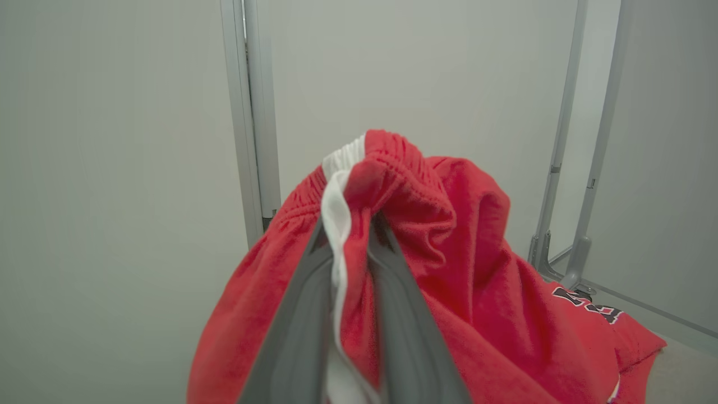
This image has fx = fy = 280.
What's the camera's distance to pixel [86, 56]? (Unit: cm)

33.2

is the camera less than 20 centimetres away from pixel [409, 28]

no

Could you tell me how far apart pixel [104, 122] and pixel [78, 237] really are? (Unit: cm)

16.7

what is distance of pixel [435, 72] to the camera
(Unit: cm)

61.6

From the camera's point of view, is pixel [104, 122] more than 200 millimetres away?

yes

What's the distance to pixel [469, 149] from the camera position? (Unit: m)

0.743

